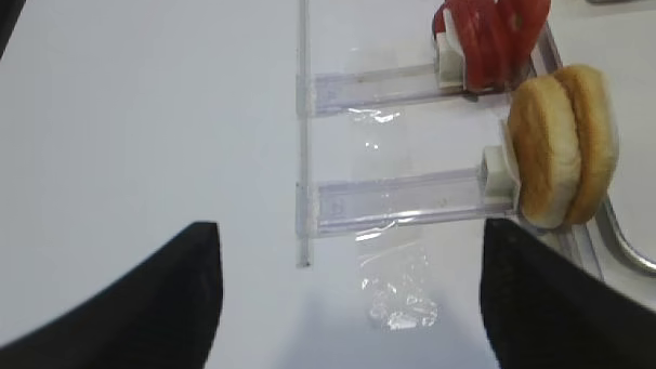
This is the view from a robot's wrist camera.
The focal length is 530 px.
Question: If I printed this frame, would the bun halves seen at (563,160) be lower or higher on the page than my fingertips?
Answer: higher

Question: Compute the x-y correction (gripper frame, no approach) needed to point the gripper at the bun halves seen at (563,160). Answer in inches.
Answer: right by 4.6, down by 1.8

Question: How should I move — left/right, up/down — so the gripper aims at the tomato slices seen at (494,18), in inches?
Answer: right by 4.2, up by 0.4

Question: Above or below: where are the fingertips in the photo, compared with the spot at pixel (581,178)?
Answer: below

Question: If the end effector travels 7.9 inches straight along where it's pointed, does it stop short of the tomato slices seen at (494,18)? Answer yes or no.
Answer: yes

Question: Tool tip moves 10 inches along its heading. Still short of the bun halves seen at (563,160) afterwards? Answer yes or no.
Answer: no

